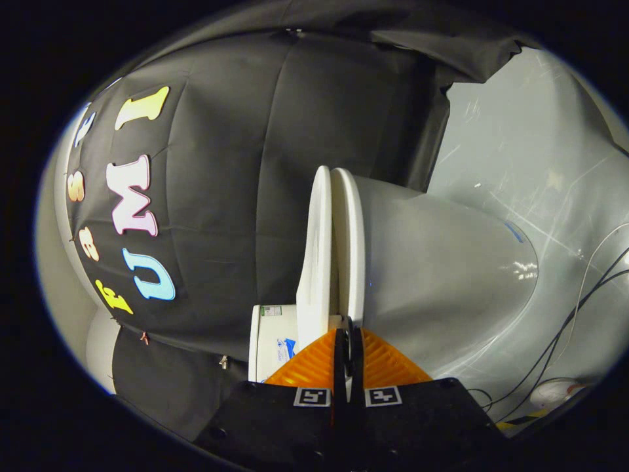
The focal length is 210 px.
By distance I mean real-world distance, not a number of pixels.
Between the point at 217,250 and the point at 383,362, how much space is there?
821 mm

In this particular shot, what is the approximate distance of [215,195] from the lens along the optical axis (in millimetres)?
685

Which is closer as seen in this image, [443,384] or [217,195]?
[443,384]

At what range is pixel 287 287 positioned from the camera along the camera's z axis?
90.3cm

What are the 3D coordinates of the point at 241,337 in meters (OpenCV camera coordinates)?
(-0.448, 0.656, 1.062)

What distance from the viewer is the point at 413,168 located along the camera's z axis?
649 millimetres

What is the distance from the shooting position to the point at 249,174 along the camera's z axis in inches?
26.05

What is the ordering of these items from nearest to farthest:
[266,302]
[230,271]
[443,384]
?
[443,384], [230,271], [266,302]

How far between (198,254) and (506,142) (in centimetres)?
106.0

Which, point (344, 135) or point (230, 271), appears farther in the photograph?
point (230, 271)

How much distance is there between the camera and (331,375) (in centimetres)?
8.1

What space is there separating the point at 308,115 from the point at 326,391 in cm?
71.5

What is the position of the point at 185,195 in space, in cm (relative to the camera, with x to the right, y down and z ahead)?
(-47.8, -17.0, 67.5)

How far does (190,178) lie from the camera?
2.118 ft

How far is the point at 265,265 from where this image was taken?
2.759 ft

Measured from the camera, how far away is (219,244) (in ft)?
2.556

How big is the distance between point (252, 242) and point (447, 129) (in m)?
0.795
